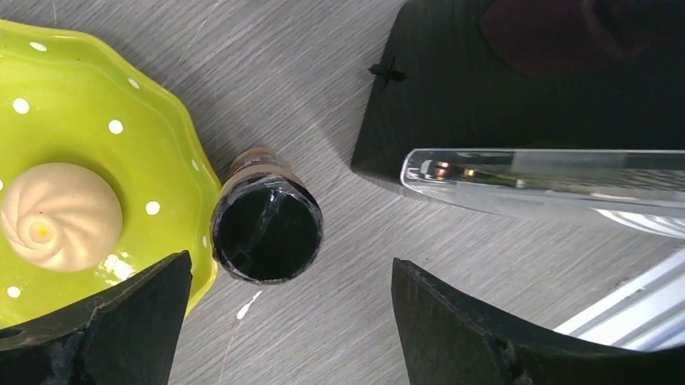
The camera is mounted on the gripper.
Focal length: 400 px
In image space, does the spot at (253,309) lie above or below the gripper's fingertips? Below
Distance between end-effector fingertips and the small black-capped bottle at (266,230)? 1.9 centimeters
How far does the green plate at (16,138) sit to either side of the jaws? Left 15.2 centimeters
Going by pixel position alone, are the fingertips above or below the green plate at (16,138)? Below
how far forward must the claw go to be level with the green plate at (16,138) 9.0 centimeters
